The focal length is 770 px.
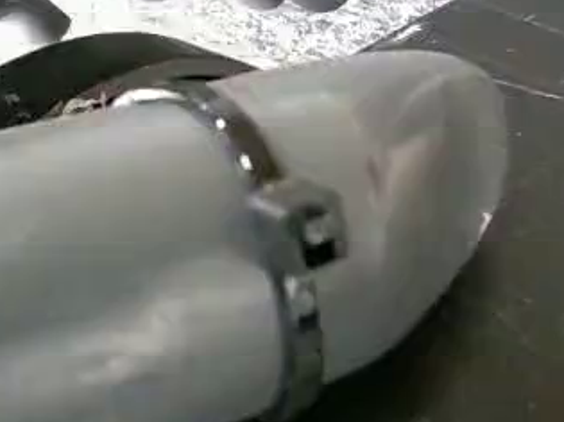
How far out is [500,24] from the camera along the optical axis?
11.6 centimetres

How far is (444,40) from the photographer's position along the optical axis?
0.111 metres

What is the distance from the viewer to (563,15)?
119 mm

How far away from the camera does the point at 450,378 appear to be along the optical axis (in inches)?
2.49

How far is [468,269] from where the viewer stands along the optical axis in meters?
0.073

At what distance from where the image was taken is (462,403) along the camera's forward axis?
0.061 meters

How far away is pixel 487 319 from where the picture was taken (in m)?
0.068

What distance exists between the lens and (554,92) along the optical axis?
9.8cm

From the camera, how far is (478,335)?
66 millimetres

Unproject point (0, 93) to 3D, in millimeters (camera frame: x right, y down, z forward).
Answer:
(-39, -16, 103)
